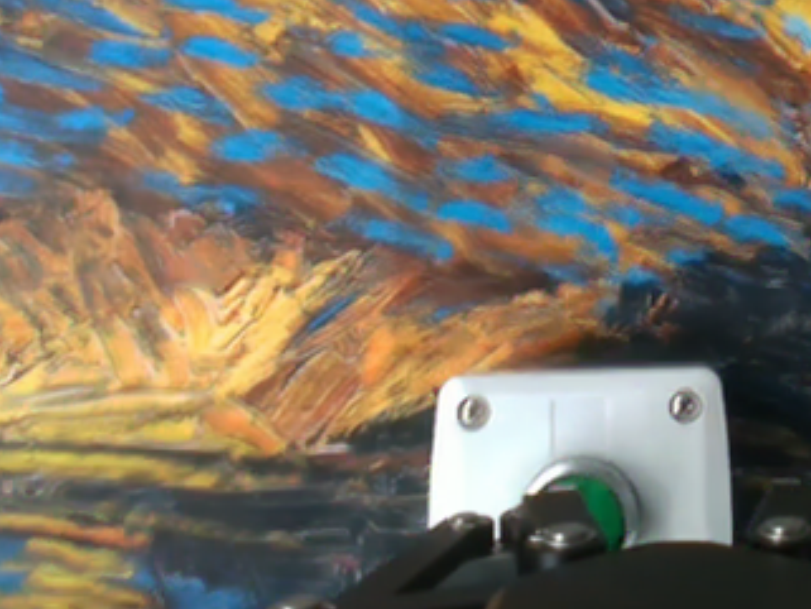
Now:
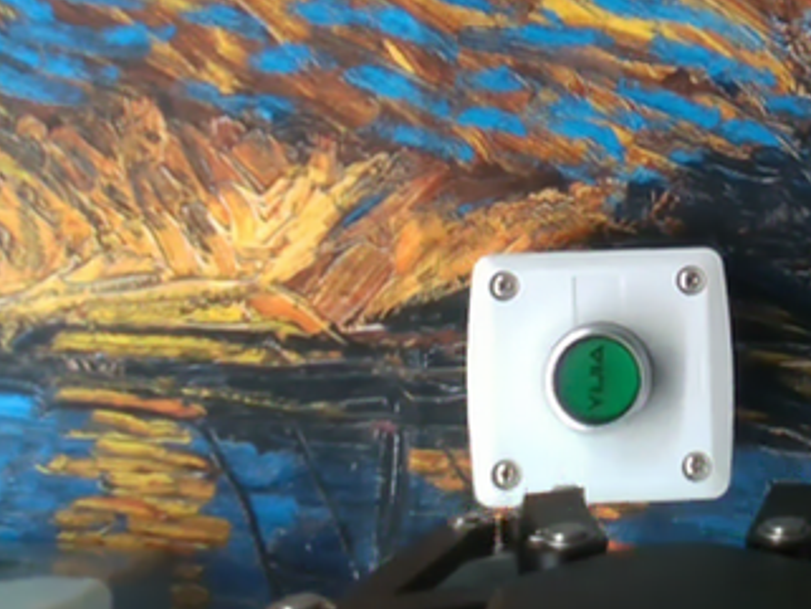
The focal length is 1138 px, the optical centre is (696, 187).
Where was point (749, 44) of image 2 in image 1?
[755, 131]
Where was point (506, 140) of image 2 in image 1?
[489, 236]
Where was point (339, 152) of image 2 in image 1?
[307, 249]
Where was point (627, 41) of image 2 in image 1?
[624, 128]
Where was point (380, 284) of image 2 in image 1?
[345, 398]
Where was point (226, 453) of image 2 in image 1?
[171, 590]
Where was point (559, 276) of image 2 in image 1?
[536, 401]
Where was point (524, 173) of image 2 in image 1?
[507, 273]
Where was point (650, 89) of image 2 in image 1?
[648, 181]
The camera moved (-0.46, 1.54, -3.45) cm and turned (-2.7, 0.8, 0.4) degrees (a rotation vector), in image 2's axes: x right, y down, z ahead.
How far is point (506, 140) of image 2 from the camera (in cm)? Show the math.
Same point in image 1: (489, 236)
Lens distortion: small
With the camera's turn undone = (489, 236) rotated by (2.7, -0.8, -0.4) degrees = (473, 184)
Parallax in y = 184 - 140 = 44 px
Pixels from centre = 184 - 187 = -3 px
Depth = (focal length * move down - pixels from centre * move ahead) / parallax = (1138 * 1.54 - (-3) * (-3.45)) / 44 = (1752.52 - 10.35) / 44 = 1742.17 / 44 = 39.6 cm
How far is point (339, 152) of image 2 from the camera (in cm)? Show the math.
Same point in image 1: (307, 249)
Lens distortion: small
With the camera's turn undone = (307, 249) rotated by (2.7, -0.8, -0.4) degrees = (290, 198)
Parallax in x = 290 - 339 = -49 px
Pixels from centre = 290 - 696 = -406 px
Depth = (focal length * move right - pixels from centre * move ahead) / parallax = (1138 * (-0.46) - (-406) * (-3.45)) / (-49) = (-523.48 - 1400.7) / (-49) = -1924.18 / (-49) = 39.3 cm
